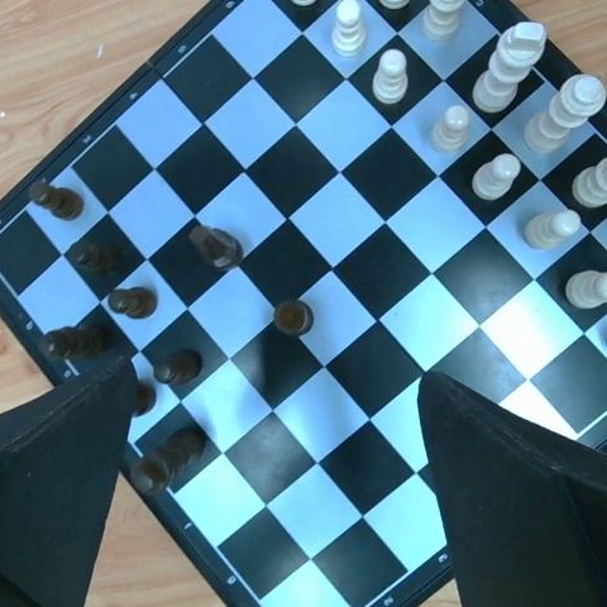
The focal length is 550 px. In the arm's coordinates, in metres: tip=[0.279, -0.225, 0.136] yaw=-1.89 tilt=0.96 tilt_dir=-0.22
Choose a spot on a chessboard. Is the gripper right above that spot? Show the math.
Chessboard: pixel (359, 202)
Spot straight below the gripper: (307, 367)
Offset right in the picture ≈ 0.023 m
Offset up in the picture ≈ 0.076 m
Picture right, in the arm's axes = (cos(yaw), sin(yaw)) = (cos(-1.89), sin(-1.89)) = (-0.314, -0.949)
Picture up, in the arm's axes = (-sin(yaw), cos(yaw)) = (0.949, -0.314)
Move = offset right × picture right + offset up × picture up = 0.023 × (-0.314, -0.949) + 0.076 × (0.949, -0.314) = (0.065, -0.046) m
Goal = tip + move = (0.279, -0.225) + (0.065, -0.046) = (0.344, -0.271) m
Distance to move = √(0.065² + (-0.046)²) = 0.080 m
Lined up (within 0.02 m)? 0.080 ≥ 0.02, so no
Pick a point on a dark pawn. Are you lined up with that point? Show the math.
Dark pawn: pixel (57, 199)
Spot straight below the gripper: (307, 367)
Offset right in the picture ≈ -0.116 m
Offset up in the picture ≈ 0.076 m
Picture right, in the arm's axes = (cos(yaw), sin(yaw)) = (cos(-1.89), sin(-1.89)) = (-0.314, -0.949)
Picture up, in the arm's axes = (-sin(yaw), cos(yaw)) = (0.949, -0.314)
Move = offset right × picture right + offset up × picture up = -0.116 × (-0.314, -0.949) + 0.076 × (0.949, -0.314) = (0.109, 0.086) m
Goal = tip + move = (0.279, -0.225) + (0.109, 0.086) = (0.388, -0.139) m
Distance to move = √(0.109² + 0.086²) = 0.139 m
Lined up (within 0.02 m)? 0.139 ≥ 0.02, so no
